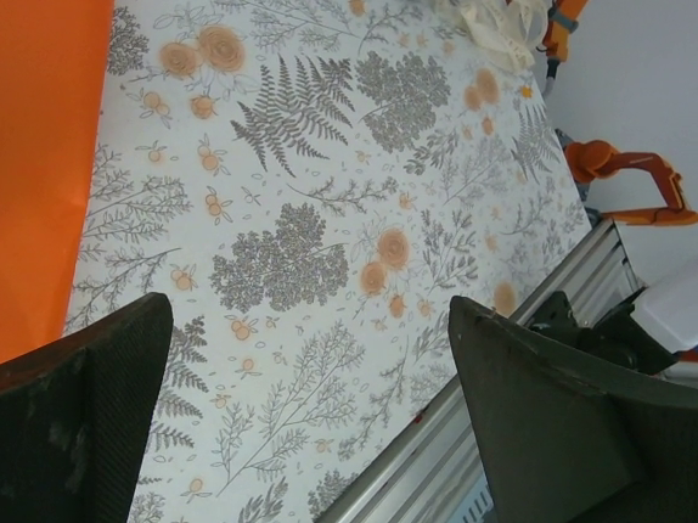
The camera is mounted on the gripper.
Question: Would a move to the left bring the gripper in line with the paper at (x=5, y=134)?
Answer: yep

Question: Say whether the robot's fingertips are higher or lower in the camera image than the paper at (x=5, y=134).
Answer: lower

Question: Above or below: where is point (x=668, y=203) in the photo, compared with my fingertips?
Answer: above

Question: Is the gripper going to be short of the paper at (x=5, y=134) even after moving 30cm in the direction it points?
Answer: nope

